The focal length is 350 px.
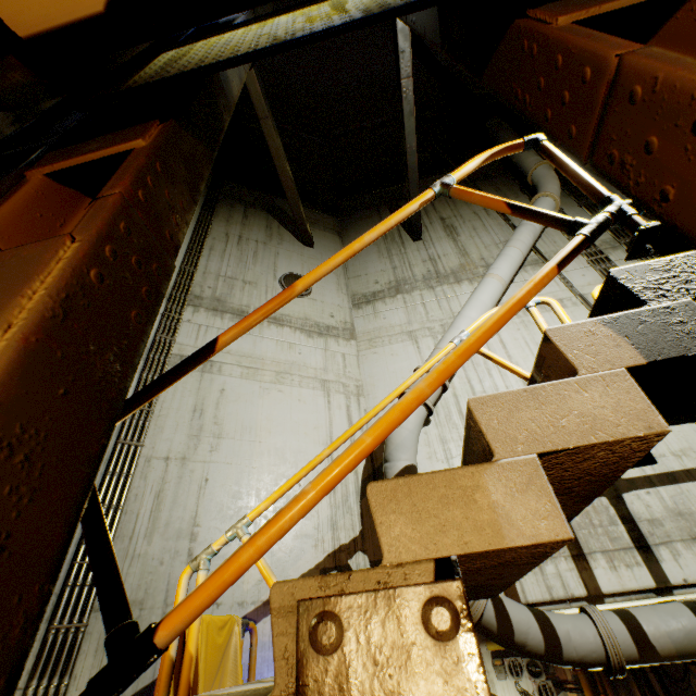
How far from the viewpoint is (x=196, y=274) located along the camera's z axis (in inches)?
296

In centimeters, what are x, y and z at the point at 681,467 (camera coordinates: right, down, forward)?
(503, 180, 525)

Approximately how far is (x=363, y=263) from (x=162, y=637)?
956 cm

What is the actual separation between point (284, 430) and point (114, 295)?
5.43 meters

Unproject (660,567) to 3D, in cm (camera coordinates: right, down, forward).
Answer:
(413, 290, 460)

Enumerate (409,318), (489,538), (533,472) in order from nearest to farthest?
1. (489,538)
2. (533,472)
3. (409,318)

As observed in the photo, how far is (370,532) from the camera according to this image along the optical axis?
546 cm

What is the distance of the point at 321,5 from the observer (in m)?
1.63

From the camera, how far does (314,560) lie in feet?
16.1

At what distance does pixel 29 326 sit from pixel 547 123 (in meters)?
1.45

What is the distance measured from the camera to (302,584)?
1.00m

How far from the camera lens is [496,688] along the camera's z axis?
16.7m

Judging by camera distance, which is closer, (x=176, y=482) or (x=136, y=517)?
(x=136, y=517)

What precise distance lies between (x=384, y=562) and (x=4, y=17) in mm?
1894

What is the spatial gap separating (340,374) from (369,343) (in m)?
1.20

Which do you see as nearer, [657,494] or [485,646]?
[657,494]

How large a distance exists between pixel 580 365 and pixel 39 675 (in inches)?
206

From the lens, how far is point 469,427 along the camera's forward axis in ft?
4.33

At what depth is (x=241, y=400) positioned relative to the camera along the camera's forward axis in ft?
19.8

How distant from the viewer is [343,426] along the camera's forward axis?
6.52m

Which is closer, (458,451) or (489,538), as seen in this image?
(489,538)

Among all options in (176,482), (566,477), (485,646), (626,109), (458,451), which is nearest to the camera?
(626,109)

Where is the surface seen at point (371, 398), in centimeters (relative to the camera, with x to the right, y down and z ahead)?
(48, 104, 714)
